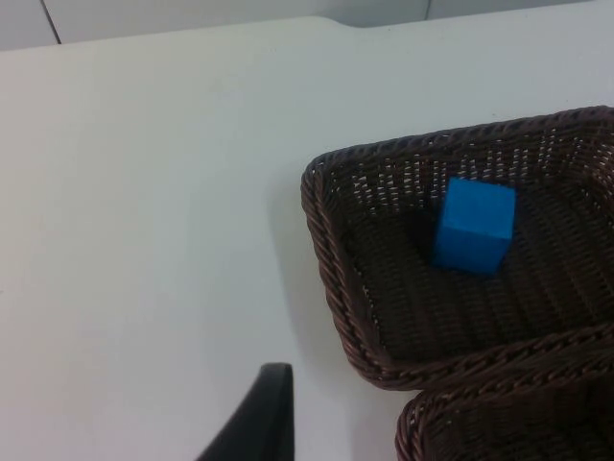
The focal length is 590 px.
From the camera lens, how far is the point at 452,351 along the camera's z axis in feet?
1.413

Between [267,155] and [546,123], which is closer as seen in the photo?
[546,123]

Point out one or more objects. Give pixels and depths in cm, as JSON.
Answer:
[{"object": "bare white tabletop", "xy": [144, 191], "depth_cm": 51.5}]

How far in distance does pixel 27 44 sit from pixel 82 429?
397 mm

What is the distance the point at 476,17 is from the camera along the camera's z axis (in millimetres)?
647

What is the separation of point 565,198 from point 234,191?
0.285 meters

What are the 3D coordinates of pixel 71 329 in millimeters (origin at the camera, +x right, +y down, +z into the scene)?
(-180, 67, 447)

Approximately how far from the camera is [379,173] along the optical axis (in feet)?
1.536

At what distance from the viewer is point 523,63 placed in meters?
0.612

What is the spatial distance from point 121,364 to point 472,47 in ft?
1.528

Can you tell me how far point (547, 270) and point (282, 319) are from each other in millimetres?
212

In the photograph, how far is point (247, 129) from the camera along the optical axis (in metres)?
0.556

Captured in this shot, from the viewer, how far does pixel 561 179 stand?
0.513 meters

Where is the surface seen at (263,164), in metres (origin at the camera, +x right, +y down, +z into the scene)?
(-0.043, -0.070, 0.534)

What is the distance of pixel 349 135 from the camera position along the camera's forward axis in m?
0.555

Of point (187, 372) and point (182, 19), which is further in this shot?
point (182, 19)

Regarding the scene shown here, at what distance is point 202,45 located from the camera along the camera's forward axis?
612 millimetres
